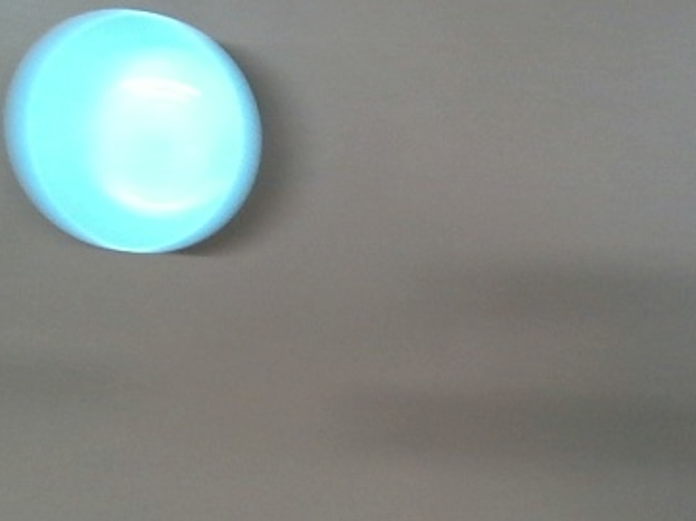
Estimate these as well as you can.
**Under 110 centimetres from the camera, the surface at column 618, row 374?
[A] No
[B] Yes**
[B]

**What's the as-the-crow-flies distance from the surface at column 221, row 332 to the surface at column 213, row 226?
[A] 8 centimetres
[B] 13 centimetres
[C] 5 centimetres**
[A]

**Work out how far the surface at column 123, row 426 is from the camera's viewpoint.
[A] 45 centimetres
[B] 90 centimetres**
[A]

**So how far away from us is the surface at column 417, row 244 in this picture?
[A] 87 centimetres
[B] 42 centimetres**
[B]

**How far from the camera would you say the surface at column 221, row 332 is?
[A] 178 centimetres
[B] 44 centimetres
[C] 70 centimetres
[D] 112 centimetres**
[B]

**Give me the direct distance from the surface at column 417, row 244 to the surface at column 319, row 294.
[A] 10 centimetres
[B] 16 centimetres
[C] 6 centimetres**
[C]

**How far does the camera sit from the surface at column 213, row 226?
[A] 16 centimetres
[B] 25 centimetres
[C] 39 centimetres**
[C]

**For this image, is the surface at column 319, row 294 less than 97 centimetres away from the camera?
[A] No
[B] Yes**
[B]

